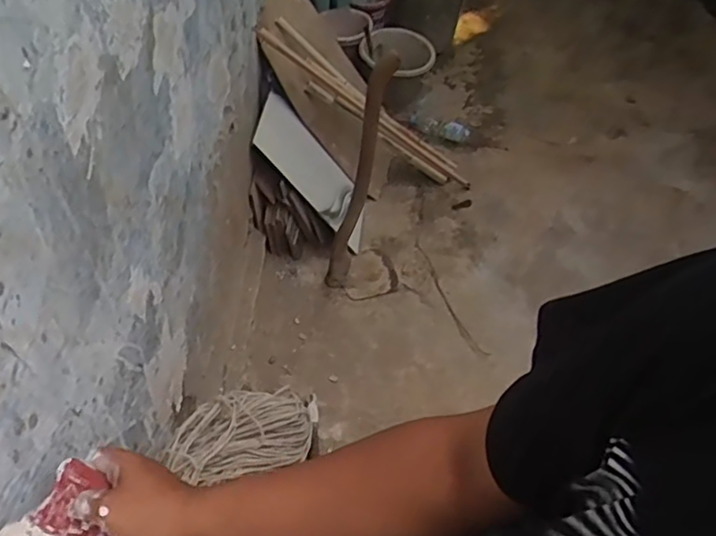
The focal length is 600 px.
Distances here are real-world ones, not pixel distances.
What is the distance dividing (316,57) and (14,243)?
1.57 meters

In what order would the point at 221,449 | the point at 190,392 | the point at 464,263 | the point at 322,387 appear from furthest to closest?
the point at 464,263 → the point at 322,387 → the point at 190,392 → the point at 221,449

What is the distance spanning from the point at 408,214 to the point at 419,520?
1851 millimetres

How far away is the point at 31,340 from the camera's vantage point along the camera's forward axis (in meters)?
0.57

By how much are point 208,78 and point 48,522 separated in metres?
0.92

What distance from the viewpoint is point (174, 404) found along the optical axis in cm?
109.2

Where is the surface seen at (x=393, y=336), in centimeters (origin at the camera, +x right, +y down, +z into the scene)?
(10.8, 21.2, 185.2)

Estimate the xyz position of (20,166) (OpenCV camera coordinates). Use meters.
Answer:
(-0.302, -0.091, 0.540)

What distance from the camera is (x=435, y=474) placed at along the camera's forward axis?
0.43 meters

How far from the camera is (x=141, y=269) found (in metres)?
0.88

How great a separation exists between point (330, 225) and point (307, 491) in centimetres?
154.5

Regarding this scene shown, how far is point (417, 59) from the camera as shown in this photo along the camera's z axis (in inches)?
104.14

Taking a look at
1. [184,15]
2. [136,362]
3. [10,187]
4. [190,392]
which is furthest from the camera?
[190,392]

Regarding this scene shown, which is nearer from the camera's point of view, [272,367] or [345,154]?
[272,367]

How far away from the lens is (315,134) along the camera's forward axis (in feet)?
6.72

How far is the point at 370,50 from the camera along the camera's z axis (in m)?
2.65

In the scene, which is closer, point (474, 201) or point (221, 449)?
point (221, 449)

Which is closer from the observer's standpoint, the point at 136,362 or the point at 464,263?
the point at 136,362

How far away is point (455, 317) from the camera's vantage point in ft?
6.38

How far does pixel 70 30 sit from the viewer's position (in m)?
0.62

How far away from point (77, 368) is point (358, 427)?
1047 millimetres

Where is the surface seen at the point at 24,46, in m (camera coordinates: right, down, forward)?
(-0.296, -0.196, 0.534)

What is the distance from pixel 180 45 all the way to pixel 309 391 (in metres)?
1.02
